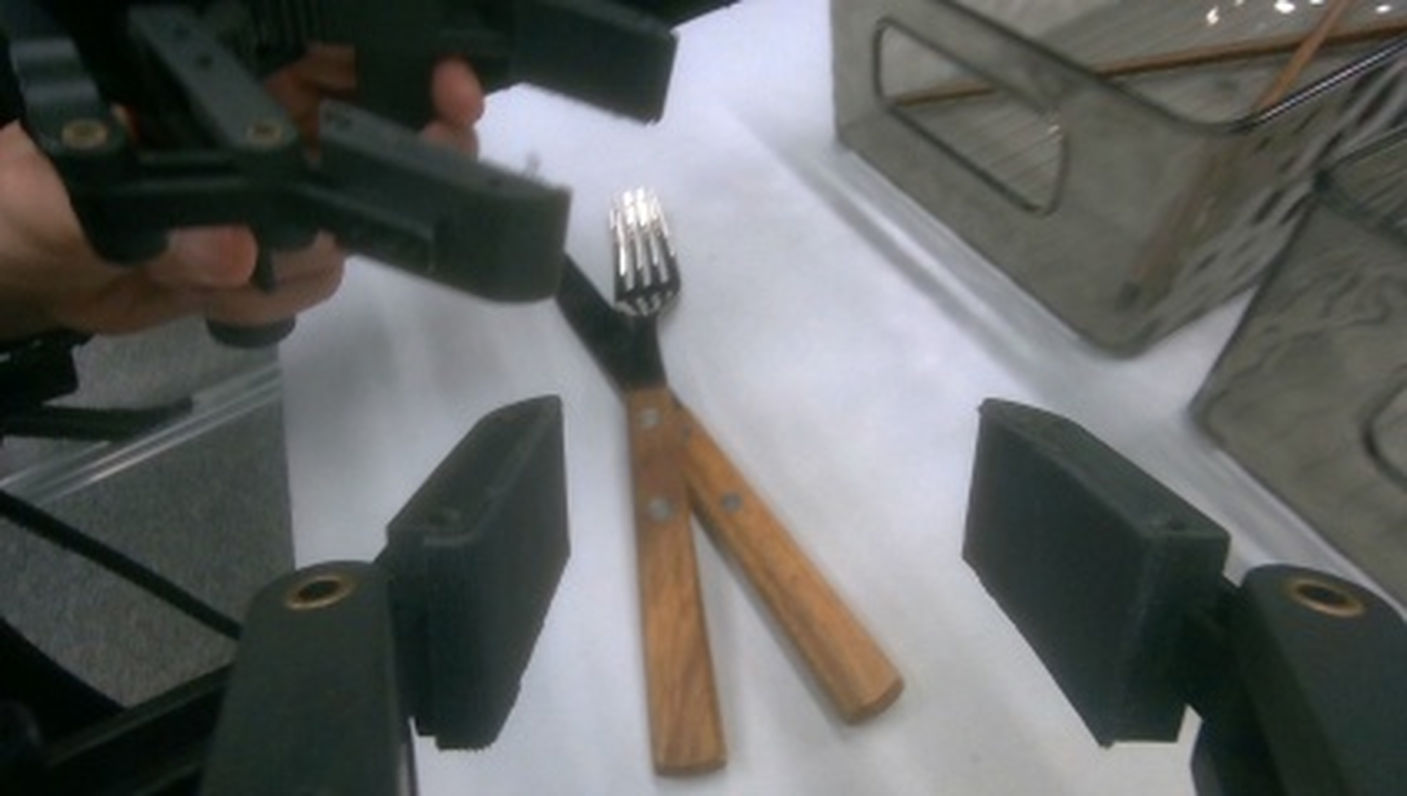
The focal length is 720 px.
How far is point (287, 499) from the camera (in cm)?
106.0
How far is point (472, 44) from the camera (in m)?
0.177
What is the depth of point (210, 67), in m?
0.120
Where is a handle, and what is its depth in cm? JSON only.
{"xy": [847, 661], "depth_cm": 16.1}
